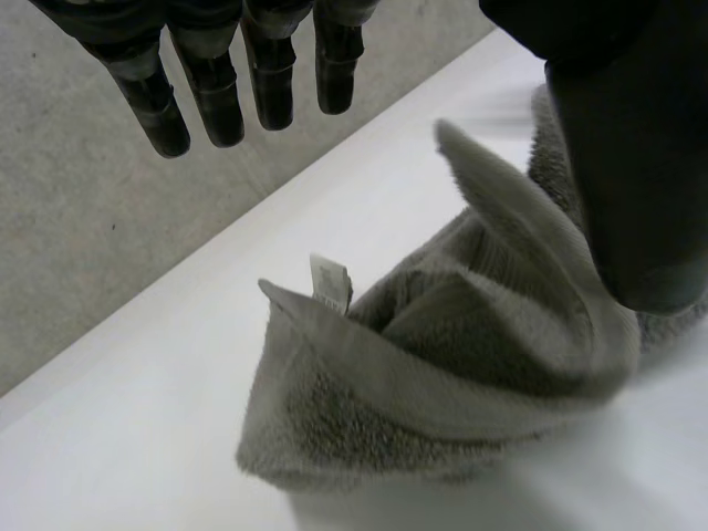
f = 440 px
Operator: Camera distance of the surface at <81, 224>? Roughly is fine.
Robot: 606 millimetres.
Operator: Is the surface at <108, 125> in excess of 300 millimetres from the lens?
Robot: Yes.
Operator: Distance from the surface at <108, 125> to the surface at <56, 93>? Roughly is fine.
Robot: 66 millimetres.
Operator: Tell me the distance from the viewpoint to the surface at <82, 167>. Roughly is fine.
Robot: 589 millimetres.
